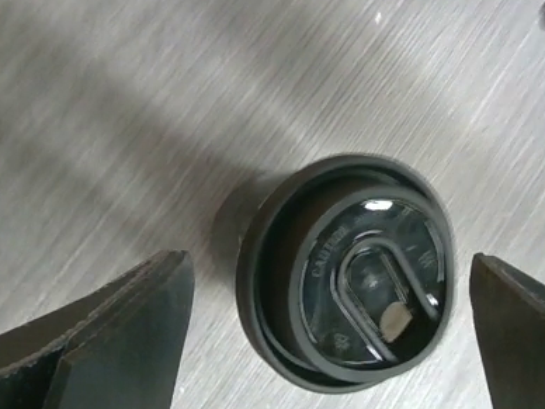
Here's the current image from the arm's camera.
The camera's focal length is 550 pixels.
Relative to the camera, the spot at 503,322 sits at a depth of 11.5 centimeters.
Comparing how far the spot at 544,336 and the spot at 475,145 are from the camera, the nearer is the spot at 544,336.
The spot at 73,274 has a depth from the camera of 25.7 centimeters.
The spot at 444,205 is at a depth of 33.1 centimeters.
For the spot at 379,141 versus the spot at 377,293, closer to the camera is the spot at 377,293.
